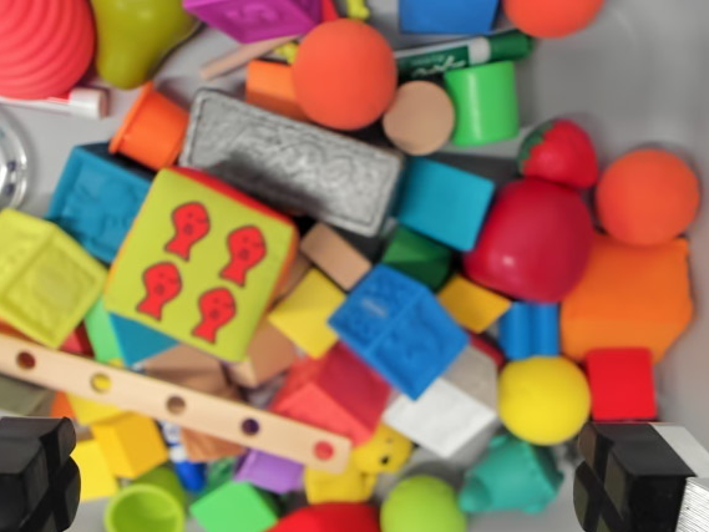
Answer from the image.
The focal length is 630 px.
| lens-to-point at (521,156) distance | 40 centimetres |
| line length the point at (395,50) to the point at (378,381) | 22 centimetres |
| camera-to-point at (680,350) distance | 44 centimetres |
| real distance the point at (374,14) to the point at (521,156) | 13 centimetres |
